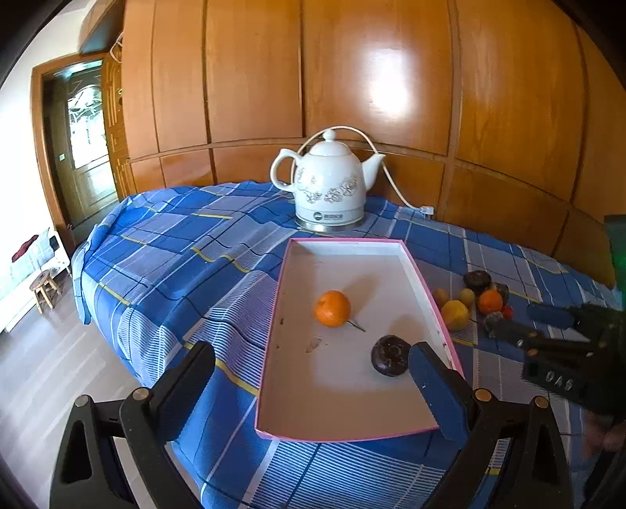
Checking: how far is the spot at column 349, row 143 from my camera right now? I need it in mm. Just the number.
558

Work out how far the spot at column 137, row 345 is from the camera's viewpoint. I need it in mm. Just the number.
264

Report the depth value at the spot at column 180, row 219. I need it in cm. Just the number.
57.8

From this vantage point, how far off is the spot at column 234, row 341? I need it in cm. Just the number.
25.2

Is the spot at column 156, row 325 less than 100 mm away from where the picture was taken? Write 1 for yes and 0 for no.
0

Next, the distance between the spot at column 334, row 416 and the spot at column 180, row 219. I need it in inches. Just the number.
23.9

